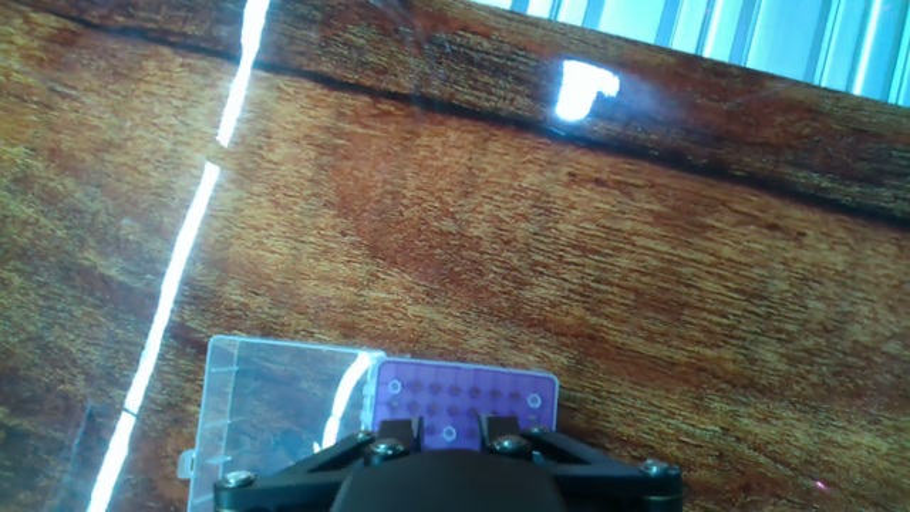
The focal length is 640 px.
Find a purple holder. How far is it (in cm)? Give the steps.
Location: (444, 391)
Edges: (376, 400), (555, 416)
Size in pixels = √((555 − 376)² + (416 − 400)²) = 180 px
Physical size ≈ 8.0 cm
Depth = focal length × physical size ÷ size in pixels = 640 × 8.0 ÷ 180 = 28.4 cm
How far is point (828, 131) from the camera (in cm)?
33.4
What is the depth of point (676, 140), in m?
0.337
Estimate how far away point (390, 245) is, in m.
0.340
